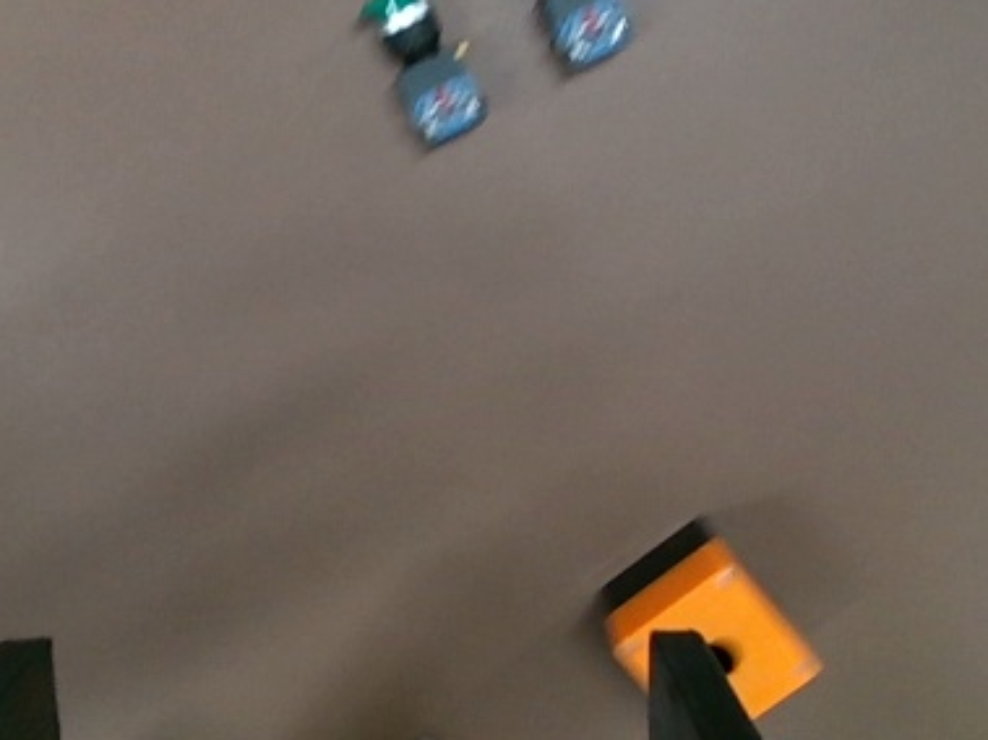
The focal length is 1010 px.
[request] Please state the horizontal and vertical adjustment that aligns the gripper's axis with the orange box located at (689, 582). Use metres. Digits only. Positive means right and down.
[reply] (+0.153, +0.134)
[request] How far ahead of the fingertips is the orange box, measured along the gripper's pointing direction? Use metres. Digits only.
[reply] 0.340
